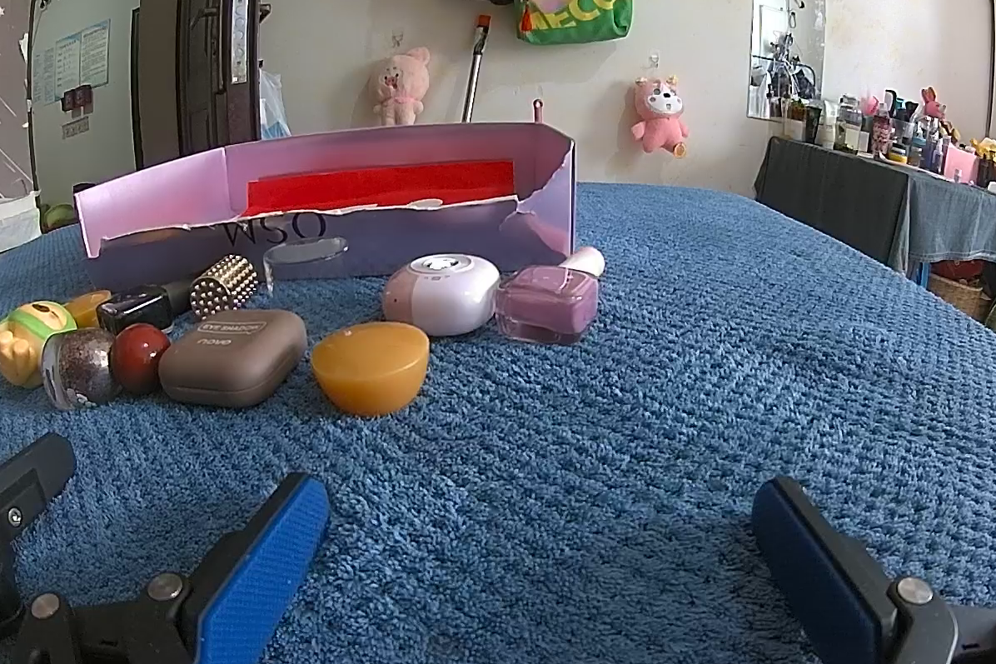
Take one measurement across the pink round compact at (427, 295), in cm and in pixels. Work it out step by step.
Actual span ≈ 4.4 cm
Edges: (383, 295), (495, 295)
Span in pixels = 495 - 383 = 112 px
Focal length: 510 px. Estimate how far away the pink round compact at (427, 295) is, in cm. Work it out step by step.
Distance = focal length · actual span / span in pixels = 510 · 4.4 / 112 = 20.0 cm
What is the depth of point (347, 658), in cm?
7.6
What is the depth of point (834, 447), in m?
0.132
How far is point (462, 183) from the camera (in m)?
0.440
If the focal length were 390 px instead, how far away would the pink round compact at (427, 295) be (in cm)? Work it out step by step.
Distance = focal length · actual span / span in pixels = 390 · 4.4 / 112 = 15.3 cm
